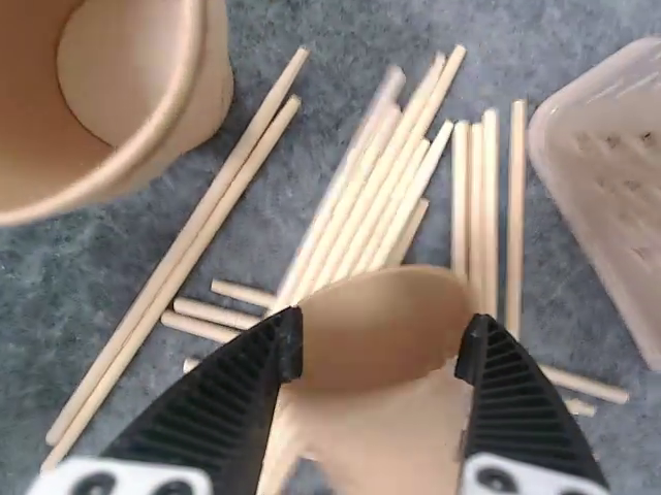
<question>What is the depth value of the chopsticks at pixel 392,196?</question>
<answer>19.3 centimetres</answer>
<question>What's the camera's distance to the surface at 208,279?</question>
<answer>20.2 centimetres</answer>
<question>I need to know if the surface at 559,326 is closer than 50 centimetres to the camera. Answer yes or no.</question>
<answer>yes</answer>
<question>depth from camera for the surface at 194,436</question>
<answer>8.6 centimetres</answer>
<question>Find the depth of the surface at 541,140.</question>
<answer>19.1 centimetres</answer>
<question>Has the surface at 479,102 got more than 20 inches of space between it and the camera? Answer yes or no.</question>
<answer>no</answer>
